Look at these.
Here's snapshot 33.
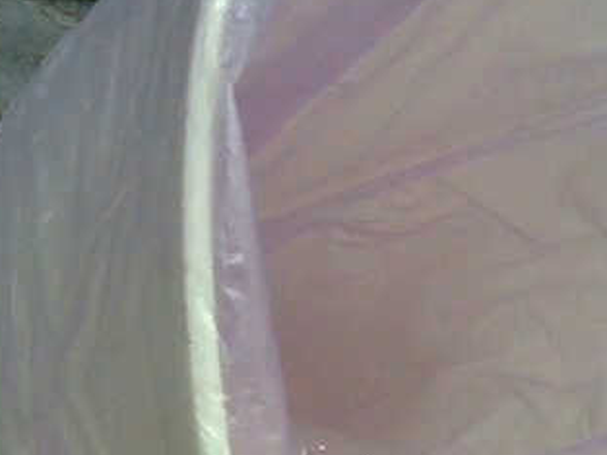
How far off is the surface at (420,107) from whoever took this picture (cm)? 26.3
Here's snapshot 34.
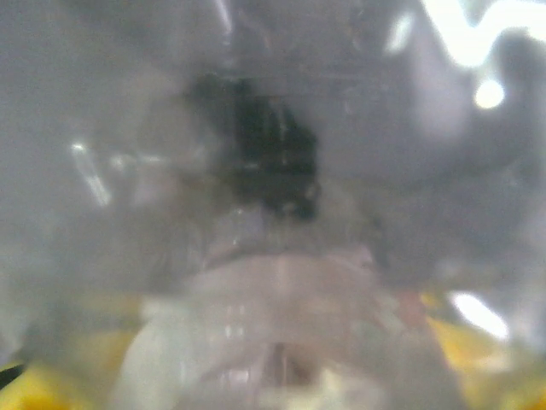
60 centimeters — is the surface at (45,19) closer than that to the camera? yes
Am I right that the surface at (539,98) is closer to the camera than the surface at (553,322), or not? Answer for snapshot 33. yes
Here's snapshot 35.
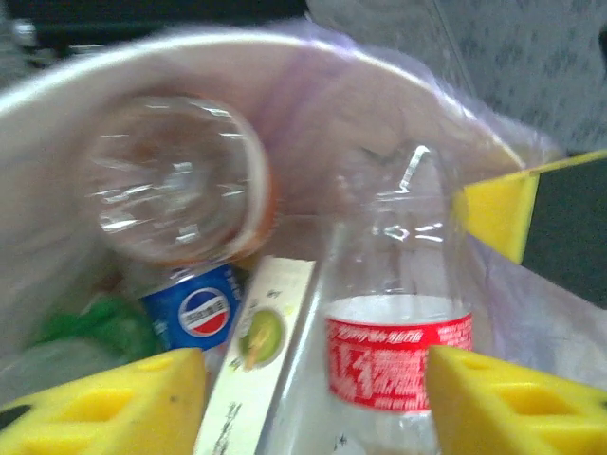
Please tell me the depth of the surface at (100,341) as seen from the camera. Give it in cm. 19.1
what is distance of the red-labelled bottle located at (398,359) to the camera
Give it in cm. 13.3
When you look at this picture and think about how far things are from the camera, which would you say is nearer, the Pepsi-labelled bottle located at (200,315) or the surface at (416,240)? surface at (416,240)
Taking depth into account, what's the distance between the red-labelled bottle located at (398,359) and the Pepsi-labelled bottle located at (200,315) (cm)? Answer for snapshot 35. 11.9
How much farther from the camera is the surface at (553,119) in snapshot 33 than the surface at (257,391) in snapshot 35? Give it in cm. 8.9
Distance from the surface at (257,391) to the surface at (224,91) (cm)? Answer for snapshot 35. 12.9
